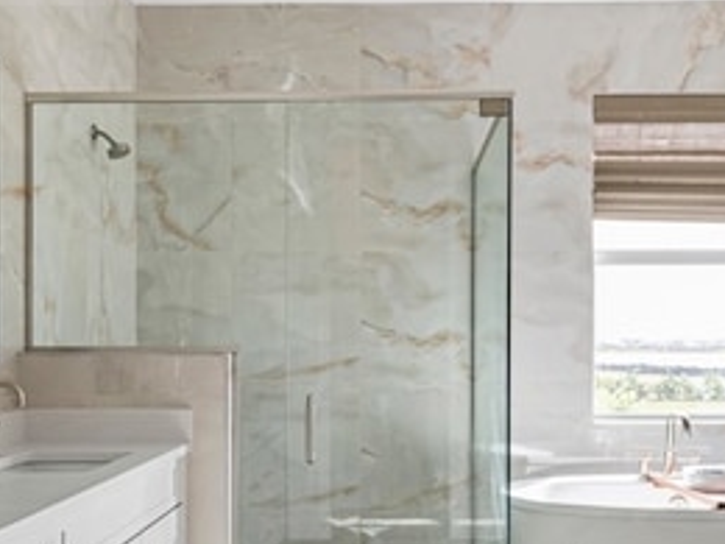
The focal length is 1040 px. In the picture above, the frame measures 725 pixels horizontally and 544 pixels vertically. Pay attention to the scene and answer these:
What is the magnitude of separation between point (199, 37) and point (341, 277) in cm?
175

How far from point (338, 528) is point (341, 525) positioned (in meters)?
0.01

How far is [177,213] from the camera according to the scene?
3443 mm

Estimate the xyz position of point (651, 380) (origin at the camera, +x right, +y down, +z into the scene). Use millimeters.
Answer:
(1272, 482, 4552)

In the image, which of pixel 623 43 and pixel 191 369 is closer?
pixel 191 369

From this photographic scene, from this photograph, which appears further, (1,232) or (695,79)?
(695,79)

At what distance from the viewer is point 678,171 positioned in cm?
457

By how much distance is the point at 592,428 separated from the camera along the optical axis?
4409 mm

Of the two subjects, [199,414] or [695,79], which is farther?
[695,79]

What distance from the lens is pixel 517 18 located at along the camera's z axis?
458 cm

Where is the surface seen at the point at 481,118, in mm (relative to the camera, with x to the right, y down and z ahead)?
(377, -481, 3353)

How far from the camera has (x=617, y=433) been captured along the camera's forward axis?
4399 mm

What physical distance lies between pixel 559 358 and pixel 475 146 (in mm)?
1392

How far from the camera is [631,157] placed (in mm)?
4548

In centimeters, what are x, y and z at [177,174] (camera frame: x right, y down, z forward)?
(-60, -31, 344)

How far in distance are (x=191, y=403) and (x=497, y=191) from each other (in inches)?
46.3

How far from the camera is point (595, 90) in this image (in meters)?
4.55

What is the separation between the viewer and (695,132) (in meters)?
4.57

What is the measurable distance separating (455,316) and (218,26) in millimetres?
1957

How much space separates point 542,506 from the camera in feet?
11.3

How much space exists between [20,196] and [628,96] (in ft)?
8.60
